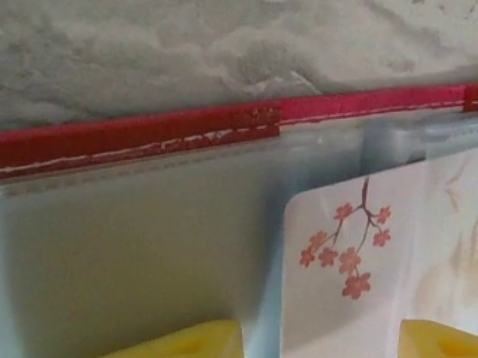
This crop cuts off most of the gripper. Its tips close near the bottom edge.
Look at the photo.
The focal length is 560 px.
**Give the end-effector-frame move to the white card at (348, 297), all three parts.**
Right by 0.005 metres, up by 0.005 metres, forward by 0.008 metres.

